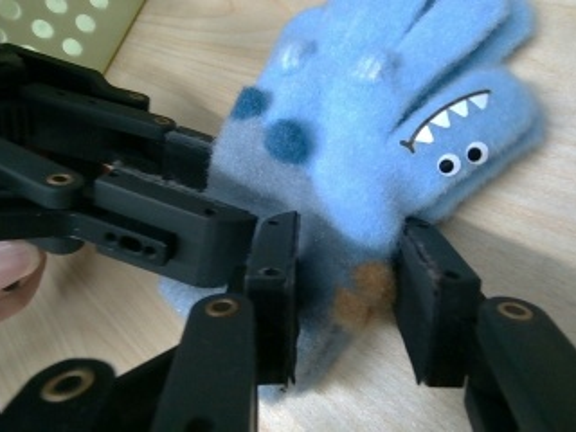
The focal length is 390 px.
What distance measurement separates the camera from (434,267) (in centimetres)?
7.0

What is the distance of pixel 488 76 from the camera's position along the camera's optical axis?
0.101 m

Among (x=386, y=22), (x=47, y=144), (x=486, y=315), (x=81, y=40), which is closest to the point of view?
(x=486, y=315)

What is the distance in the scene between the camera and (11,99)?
131 millimetres

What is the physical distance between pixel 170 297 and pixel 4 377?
14.9cm

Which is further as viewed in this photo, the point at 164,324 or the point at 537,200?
the point at 164,324

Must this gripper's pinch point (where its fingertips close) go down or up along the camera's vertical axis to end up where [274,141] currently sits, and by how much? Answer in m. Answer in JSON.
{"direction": "up", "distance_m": 0.029}

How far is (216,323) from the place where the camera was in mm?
62

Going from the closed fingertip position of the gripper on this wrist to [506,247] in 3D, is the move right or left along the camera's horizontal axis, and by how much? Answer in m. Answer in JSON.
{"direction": "right", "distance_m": 0.042}

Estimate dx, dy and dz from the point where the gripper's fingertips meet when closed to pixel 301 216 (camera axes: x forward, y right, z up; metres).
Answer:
(0.002, -0.010, 0.006)

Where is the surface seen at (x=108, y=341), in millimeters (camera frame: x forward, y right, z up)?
(176, -79, -55)

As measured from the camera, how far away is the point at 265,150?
0.387 ft

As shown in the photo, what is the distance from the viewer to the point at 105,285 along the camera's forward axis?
7.39 inches

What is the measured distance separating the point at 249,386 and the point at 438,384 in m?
0.041

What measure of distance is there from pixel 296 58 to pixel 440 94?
0.045m

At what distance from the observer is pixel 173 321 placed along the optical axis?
156mm

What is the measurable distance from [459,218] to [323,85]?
5.6 cm

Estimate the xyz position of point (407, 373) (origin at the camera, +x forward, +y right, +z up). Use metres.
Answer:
(0.103, 0.032, -0.042)

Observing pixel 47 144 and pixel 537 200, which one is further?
pixel 47 144

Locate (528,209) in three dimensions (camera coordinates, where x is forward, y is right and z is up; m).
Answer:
(0.096, 0.061, 0.002)

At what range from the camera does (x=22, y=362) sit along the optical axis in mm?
211

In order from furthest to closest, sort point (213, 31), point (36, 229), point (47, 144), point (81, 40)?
point (81, 40) → point (213, 31) → point (47, 144) → point (36, 229)

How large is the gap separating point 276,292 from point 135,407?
0.089ft

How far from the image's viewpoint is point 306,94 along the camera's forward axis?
11.8cm

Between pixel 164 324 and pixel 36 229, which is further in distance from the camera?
pixel 164 324

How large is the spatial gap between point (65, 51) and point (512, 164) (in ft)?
0.755

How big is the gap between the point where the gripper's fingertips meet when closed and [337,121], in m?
0.034
